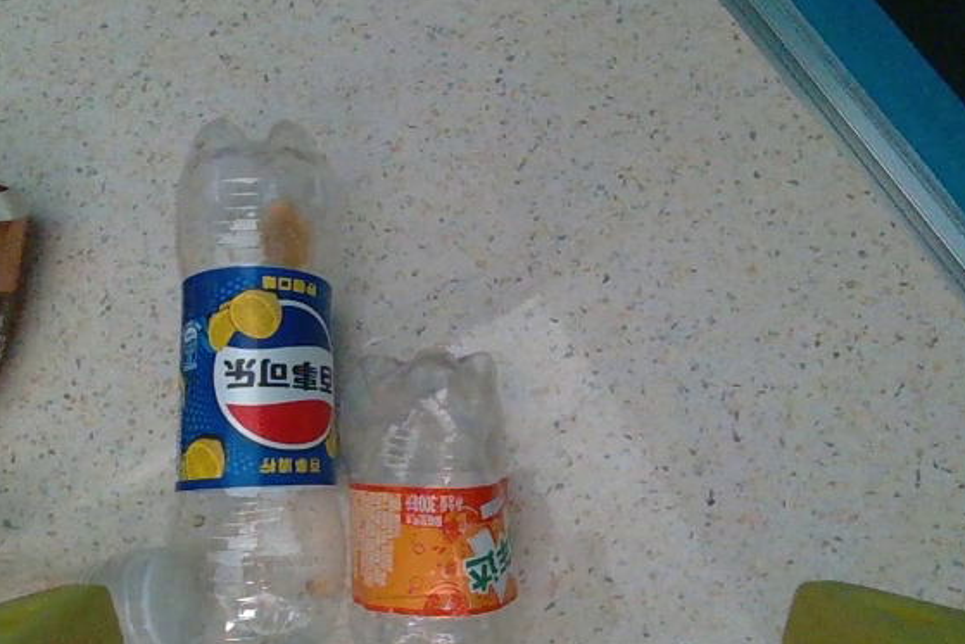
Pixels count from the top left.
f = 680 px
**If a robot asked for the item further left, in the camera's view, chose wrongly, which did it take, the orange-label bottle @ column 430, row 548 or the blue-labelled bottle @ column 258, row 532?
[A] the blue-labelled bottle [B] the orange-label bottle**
B

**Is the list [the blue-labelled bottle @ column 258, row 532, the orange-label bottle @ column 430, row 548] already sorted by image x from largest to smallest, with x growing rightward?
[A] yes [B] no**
B

